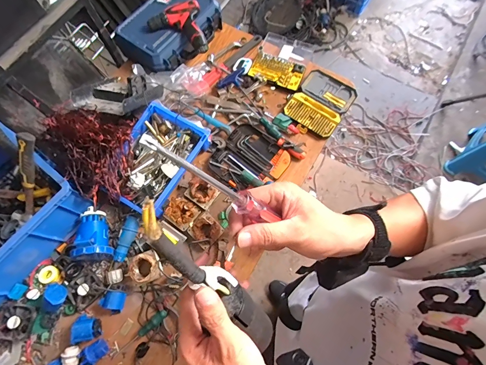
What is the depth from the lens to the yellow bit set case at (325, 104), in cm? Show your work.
Edge pixels: (338, 79), (305, 127)
Real size parallel to the image plane ≈ 20.2 cm
Size in pixels = √((338 - 305)² + (127 - 79)²) = 58 px
Focal length ≈ 280 px
Depth = focal length · real size / size in pixels = 280 · 20.2 / 58 = 97.5 cm
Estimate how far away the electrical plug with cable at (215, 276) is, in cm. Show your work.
Edge pixels: (142, 214), (271, 337)
Real size parallel to the image plane ≈ 15.6 cm
Size in pixels = √((271 - 142)² + (337 - 214)²) = 178 px
Depth = focal length · real size / size in pixels = 280 · 15.6 / 178 = 24.5 cm
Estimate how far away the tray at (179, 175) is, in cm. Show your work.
Edge pixels: (184, 117), (125, 205)
Real size parallel to the image plane ≈ 32.2 cm
Size in pixels = √((184 - 125)² + (205 - 117)²) = 106 px
Depth = focal length · real size / size in pixels = 280 · 32.2 / 106 = 85.1 cm
